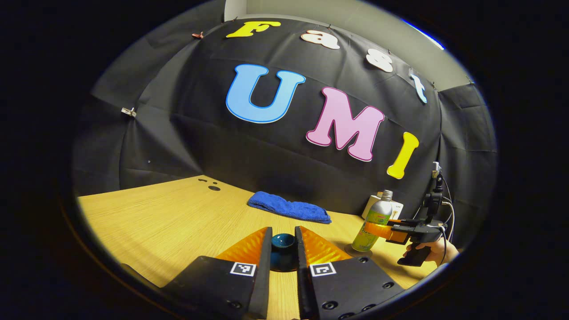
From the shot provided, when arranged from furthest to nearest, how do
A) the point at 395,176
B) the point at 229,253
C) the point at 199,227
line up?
1. the point at 395,176
2. the point at 199,227
3. the point at 229,253

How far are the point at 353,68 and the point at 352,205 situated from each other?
0.87 m

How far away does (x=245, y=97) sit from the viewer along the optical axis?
0.55m

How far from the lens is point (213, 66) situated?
0.51 metres

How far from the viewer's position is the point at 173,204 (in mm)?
290

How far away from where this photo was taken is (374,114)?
22.96 inches

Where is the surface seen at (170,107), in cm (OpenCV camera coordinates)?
(-57.7, -33.0, 49.3)

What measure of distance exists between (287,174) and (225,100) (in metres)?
0.48

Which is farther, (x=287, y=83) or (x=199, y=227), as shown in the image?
(x=287, y=83)

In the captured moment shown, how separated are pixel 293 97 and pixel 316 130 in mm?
199

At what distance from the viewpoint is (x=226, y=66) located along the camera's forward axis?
1.691ft

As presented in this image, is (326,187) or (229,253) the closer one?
(229,253)

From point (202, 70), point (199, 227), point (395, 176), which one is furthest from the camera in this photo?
point (395, 176)

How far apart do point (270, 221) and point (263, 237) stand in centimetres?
32.8

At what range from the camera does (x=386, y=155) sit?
2.030 ft

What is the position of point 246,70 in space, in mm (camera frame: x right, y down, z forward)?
(-182, -516, 529)

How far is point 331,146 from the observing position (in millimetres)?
605

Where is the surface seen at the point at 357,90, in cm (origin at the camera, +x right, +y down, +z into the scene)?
(37.7, -43.6, 56.9)

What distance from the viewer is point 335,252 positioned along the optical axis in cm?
8.2

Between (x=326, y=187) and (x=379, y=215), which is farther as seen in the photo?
(x=326, y=187)

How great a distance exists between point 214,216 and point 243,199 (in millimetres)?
215

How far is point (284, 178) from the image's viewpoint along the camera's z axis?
25.26 inches

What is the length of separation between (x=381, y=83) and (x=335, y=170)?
675 millimetres
